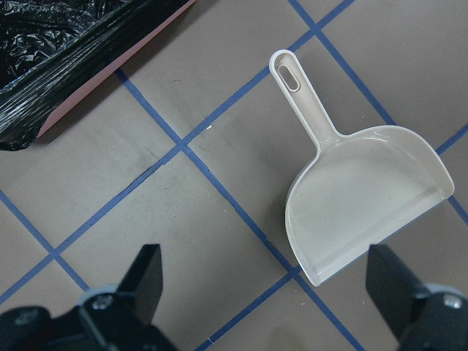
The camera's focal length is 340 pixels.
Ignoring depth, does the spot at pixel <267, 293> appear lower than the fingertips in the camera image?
Yes.

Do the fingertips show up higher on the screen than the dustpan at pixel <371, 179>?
No.

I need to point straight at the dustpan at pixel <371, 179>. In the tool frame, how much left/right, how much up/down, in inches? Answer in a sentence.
To center the dustpan at pixel <371, 179> on the tool axis, the gripper moves 6.3 inches to the right and 1.3 inches down.

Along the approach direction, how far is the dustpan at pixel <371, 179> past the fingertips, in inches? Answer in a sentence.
The along-axis distance from the fingertips to the dustpan at pixel <371, 179> works out to 12.3 inches.

